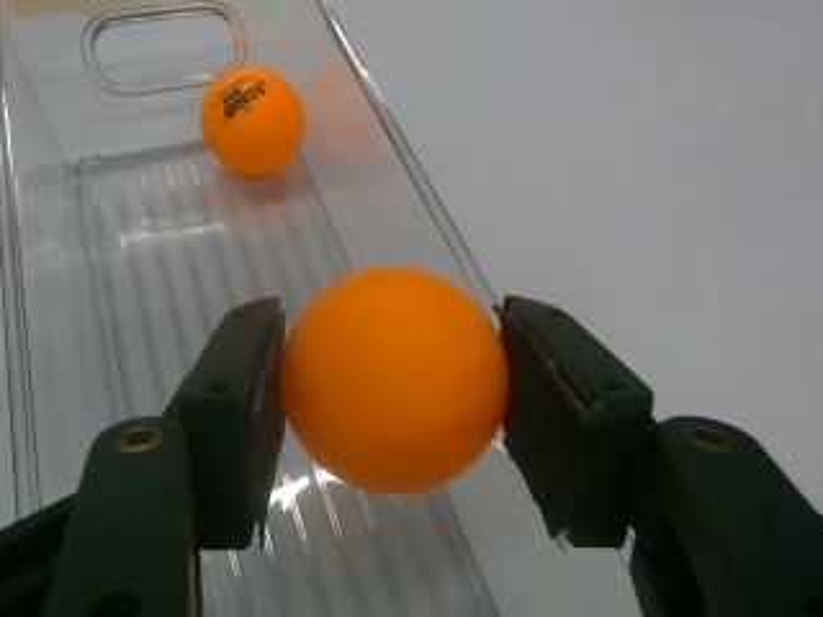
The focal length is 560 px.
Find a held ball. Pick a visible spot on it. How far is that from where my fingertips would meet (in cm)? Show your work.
Where the fingertips would meet: at (385, 345), depth ≈ 11.4 cm
Held ball: at (397, 379), depth ≈ 7.5 cm
Ahead = object depth - fingertip depth = 7.5 - 11.4 = -3.9 cm
Right of the fingertips ≈ -0.2 cm
Down from the fingertips ≈ 0.2 cm
Distance = √(ahead² + right² + down²) = √((-3.9)² + (-0.2)² + 0.2²) = 3.9 cm
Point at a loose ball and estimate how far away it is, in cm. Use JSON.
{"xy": [250, 122], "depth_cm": 19.9}
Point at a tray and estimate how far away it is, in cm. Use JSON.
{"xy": [111, 245], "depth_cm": 21.0}
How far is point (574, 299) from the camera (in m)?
0.22
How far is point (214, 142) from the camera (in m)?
0.21
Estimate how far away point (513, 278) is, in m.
0.22
